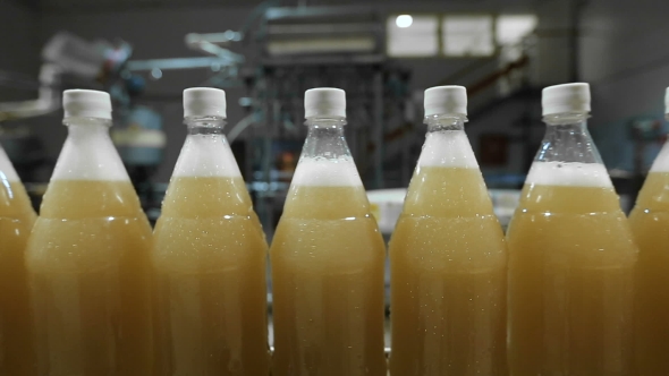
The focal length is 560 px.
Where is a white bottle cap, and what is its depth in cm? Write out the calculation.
Location: (565, 99)
Endpoints: (541, 102), (589, 95)
Size in pixels = √((589 − 541)² + (102 − 95)²) = 49 px
True size ≈ 3.0 cm
Depth = focal length × true size / size in pixels = 560 × 3.0 / 49 = 34.3 cm
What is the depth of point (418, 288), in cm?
35.7
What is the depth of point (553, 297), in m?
0.357
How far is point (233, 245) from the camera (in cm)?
35.7
